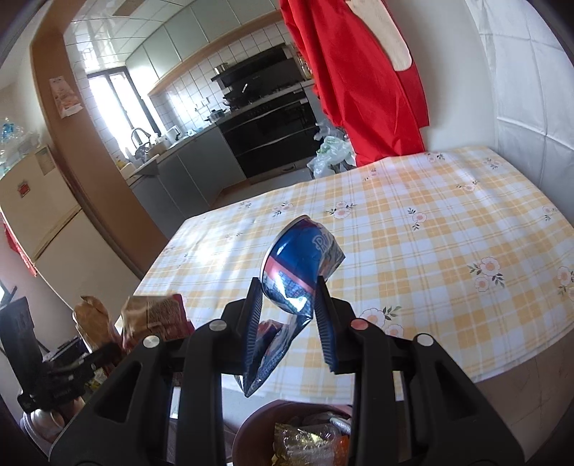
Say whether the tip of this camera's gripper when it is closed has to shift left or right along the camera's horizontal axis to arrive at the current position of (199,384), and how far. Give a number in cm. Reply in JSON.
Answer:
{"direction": "left", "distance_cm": 2.6}

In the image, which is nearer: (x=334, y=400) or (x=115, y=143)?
(x=334, y=400)

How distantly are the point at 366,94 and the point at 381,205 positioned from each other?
0.300 metres

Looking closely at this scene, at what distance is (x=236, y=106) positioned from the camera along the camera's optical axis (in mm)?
1985

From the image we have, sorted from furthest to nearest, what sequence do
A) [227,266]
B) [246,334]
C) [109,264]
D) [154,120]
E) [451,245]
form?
[154,120] → [109,264] → [227,266] → [451,245] → [246,334]

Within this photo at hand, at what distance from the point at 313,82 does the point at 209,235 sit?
162.1cm

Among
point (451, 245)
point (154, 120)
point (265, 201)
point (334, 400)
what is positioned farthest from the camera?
point (154, 120)

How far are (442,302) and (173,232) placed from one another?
176.1cm

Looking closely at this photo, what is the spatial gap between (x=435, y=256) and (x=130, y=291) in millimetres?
1516

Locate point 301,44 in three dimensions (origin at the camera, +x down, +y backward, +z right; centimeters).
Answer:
(-57.6, -50.6, 4.2)

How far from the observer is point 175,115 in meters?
2.427

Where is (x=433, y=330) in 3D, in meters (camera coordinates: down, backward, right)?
(0.131, -0.219, 0.189)

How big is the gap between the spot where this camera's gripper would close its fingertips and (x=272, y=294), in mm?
12

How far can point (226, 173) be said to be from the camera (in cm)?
227.7

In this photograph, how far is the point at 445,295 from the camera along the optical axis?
24.4 centimetres

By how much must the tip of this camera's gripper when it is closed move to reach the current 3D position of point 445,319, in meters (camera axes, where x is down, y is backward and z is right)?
(0.082, -0.091, 0.208)

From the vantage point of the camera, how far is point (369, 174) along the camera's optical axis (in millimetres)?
579

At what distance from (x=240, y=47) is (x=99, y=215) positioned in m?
2.238

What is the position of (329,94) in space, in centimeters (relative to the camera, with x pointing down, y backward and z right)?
(-36.6, -50.9, 11.4)

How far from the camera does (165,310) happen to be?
6.51 inches

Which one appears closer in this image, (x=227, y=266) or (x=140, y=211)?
(x=227, y=266)

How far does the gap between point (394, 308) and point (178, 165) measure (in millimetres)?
2006

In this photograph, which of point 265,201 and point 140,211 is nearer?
point 265,201

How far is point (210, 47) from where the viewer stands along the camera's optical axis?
5.427 ft

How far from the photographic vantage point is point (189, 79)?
82.34 inches

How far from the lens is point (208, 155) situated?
84.90 inches

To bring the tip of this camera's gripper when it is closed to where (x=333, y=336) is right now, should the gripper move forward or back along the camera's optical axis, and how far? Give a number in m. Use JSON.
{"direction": "back", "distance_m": 0.055}
